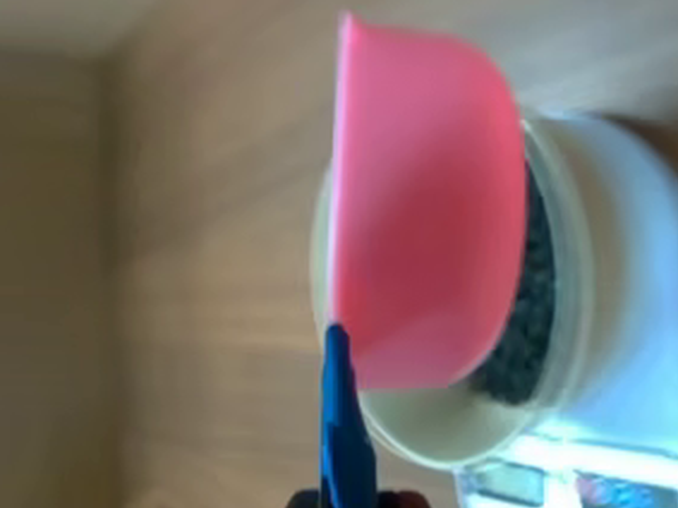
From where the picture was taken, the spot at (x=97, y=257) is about 103.4 cm away.
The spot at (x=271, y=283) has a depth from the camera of 66.9 cm.
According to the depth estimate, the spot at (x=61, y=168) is 101.5 cm from the camera.
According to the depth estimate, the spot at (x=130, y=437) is 98.9 cm from the camera.
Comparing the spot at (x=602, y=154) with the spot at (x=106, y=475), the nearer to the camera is the spot at (x=602, y=154).
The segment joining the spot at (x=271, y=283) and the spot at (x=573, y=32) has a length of 35.7 cm.
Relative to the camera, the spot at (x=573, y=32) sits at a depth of 39.3 cm.
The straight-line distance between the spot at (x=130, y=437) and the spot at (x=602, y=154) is 80.3 cm.
